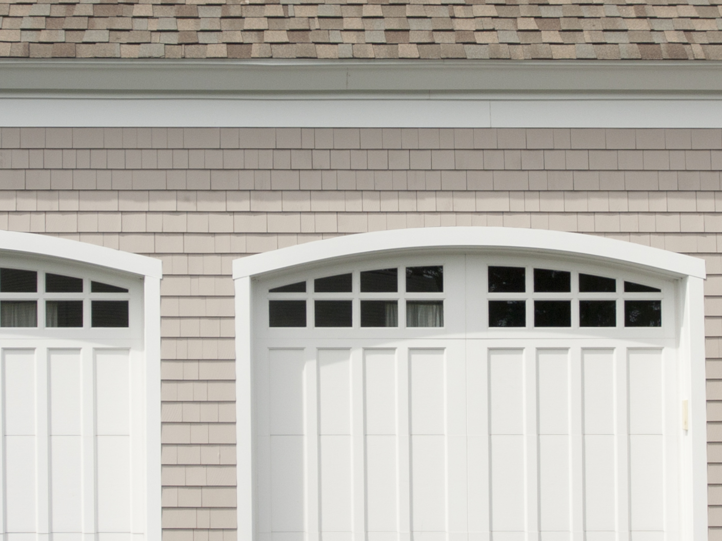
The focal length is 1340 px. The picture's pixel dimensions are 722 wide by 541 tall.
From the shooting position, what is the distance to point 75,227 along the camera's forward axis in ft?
25.4

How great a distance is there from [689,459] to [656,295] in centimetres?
98

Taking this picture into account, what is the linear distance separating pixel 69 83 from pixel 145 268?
3.76 ft

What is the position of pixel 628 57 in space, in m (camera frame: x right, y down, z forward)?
(1.54, -1.22, 7.57)

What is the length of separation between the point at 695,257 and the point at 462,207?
140cm

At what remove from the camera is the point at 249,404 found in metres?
7.75

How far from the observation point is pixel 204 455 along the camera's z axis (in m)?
7.71

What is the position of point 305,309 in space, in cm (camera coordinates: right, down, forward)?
(-33, 23, 797)

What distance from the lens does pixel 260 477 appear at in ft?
25.7

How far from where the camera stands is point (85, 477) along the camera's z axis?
7.82m

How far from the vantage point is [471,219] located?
7.81 m

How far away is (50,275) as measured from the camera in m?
7.97

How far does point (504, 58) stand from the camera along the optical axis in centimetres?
756

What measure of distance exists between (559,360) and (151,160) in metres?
2.67

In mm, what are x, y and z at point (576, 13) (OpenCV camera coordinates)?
(1279, -1528, 7831)

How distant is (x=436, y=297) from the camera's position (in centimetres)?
793

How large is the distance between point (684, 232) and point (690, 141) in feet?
1.77

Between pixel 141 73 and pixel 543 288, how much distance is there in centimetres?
267
